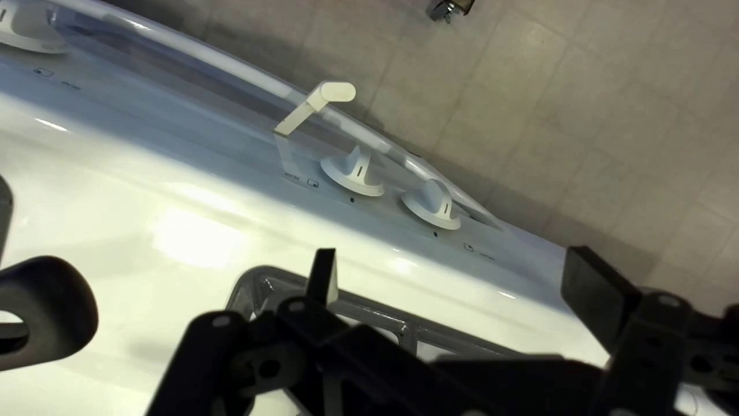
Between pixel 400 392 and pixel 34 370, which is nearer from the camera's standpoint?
pixel 400 392

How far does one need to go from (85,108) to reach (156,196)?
7.1cm

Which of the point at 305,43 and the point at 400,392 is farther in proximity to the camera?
the point at 305,43

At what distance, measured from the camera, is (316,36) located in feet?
3.831

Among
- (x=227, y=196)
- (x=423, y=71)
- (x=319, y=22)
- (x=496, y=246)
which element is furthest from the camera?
(x=423, y=71)

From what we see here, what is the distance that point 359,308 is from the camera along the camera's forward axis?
31.4 centimetres

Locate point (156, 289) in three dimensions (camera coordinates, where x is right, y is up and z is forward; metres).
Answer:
(-0.148, -0.054, 0.292)

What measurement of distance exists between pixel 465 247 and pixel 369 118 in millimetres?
952

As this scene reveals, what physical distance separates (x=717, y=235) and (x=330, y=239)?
6.072 ft

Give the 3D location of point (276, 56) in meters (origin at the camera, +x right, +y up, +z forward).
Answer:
(-0.265, 0.425, 1.169)

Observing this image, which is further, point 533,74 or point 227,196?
point 533,74

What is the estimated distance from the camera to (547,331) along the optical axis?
343 mm

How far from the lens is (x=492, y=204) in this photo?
141.2cm

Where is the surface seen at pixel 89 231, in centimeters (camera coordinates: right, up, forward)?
(-18.2, -1.4, 27.4)

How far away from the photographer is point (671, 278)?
163.2cm

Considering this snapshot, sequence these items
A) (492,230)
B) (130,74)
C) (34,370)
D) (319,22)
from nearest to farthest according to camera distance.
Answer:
1. (34,370)
2. (130,74)
3. (492,230)
4. (319,22)

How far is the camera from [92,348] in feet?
0.980

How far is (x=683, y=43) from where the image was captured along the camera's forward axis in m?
1.323

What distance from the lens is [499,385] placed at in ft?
0.290

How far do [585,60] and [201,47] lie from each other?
125.3cm

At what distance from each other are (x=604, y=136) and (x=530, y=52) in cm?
38.6

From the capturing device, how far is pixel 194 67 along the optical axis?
15.96 inches

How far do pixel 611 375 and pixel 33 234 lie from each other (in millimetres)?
323
